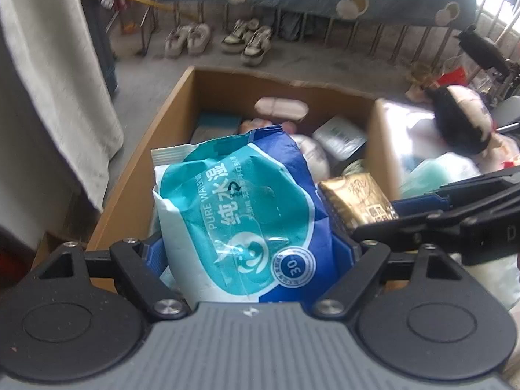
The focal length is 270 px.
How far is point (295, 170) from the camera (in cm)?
12.8
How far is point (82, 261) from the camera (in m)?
0.07
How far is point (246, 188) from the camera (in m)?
0.12
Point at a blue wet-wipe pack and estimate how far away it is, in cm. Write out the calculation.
Position in the image: (247, 217)
Edge pixels: (170, 269), (317, 190)
Size in the image = √((317 − 170)² + (269 − 190)²) = 167 px
Real size ≈ 7.5 cm
Distance from the camera = focal length × real size / size in the image = 270 × 7.5 / 167 = 12.1 cm
